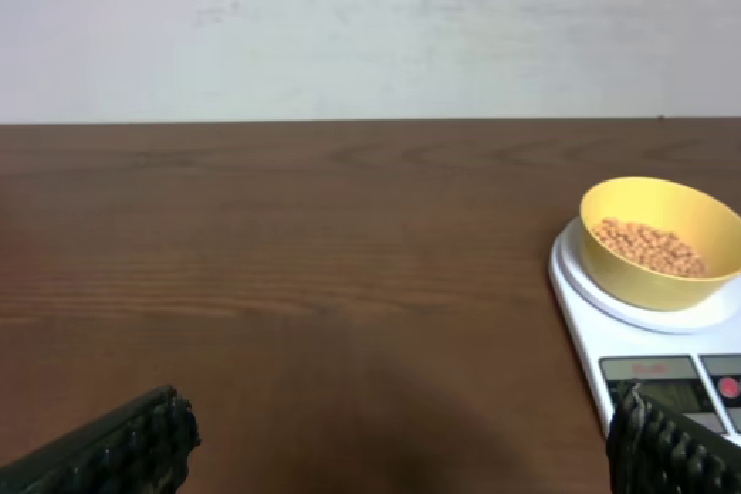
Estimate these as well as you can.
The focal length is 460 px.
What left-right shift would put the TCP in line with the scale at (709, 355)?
Roughly 21.3 centimeters right.
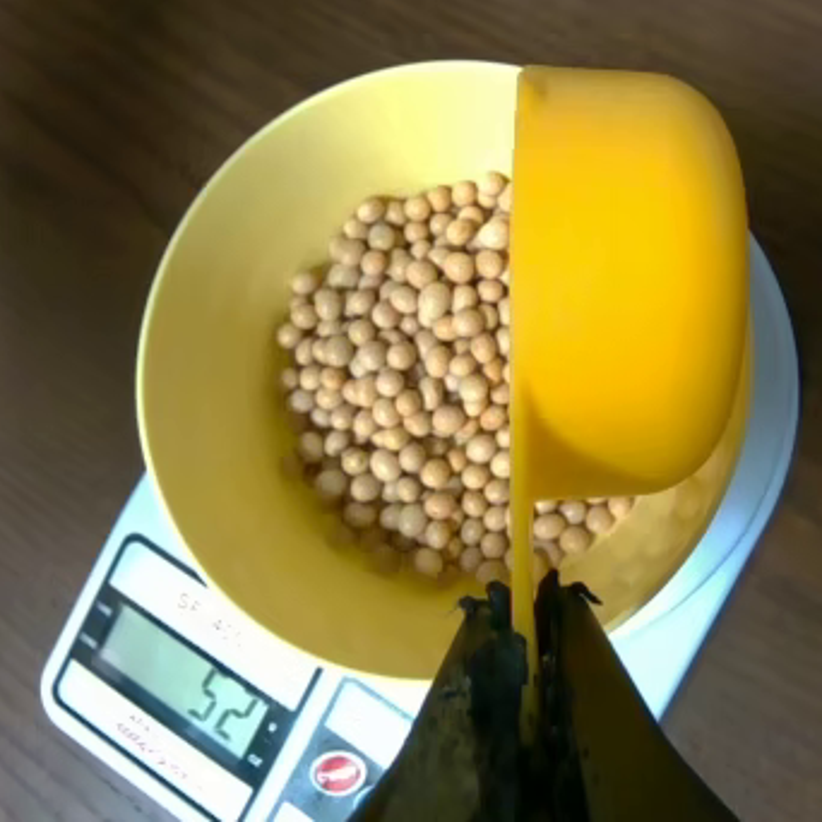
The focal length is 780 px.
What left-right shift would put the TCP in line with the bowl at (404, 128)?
Roughly 2.3 centimeters left.
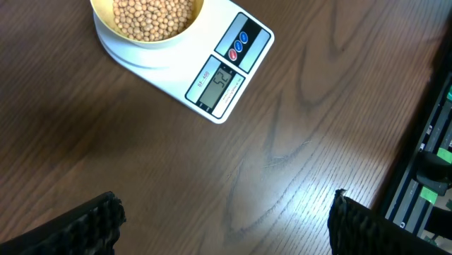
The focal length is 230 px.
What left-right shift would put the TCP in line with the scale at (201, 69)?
Roughly 3.4 centimeters left.
